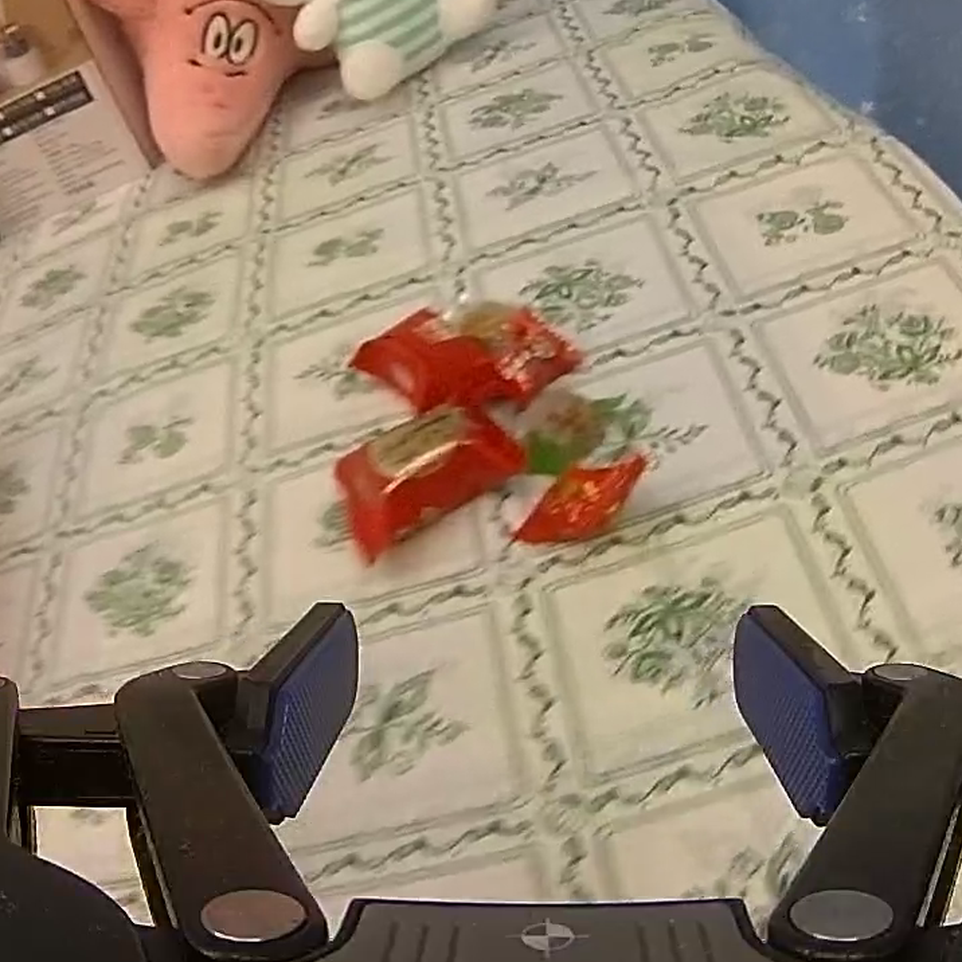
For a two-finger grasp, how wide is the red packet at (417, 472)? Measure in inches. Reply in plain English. About 1.4 in.
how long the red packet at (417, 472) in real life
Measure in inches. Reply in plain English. My estimate is 2.5 in.
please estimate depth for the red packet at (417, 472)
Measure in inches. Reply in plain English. 13.6 in, roughly.
